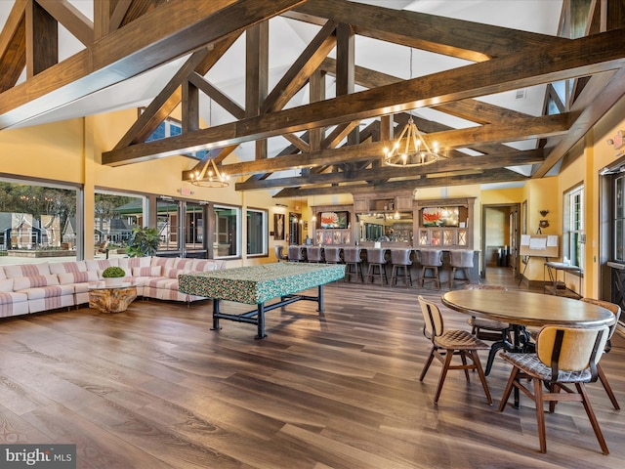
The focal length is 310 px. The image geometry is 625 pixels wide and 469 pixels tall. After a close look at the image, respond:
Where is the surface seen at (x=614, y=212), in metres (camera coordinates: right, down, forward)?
(4.32, -0.31, 4.47)

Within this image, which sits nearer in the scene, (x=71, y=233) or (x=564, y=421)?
(x=564, y=421)

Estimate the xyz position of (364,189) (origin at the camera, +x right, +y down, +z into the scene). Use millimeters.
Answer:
(1702, -1480, 10195)

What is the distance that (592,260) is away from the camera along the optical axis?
491 cm

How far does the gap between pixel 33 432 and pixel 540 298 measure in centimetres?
418

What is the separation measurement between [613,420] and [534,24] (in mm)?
4932

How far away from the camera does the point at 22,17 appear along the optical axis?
3.25 meters

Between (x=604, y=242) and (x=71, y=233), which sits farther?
(x=71, y=233)

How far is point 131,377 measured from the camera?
9.60 feet

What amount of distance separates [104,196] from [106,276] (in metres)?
2.74

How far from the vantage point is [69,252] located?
659 centimetres

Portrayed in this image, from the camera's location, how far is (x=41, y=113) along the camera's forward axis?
363 centimetres

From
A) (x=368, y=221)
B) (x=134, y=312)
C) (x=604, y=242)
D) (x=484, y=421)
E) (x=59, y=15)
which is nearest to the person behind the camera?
(x=484, y=421)

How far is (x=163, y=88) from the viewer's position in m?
6.27

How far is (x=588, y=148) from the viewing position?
504 cm

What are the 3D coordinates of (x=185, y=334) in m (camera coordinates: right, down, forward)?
(-1.71, 1.34, 4.20)

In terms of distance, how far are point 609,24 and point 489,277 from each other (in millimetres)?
8305

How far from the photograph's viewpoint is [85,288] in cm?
573

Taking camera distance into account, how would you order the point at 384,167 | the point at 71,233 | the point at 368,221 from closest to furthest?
the point at 71,233, the point at 384,167, the point at 368,221

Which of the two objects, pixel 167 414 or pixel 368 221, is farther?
pixel 368 221

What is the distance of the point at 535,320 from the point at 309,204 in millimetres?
10234

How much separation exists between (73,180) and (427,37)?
6982 mm

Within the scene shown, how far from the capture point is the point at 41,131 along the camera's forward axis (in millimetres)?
5953
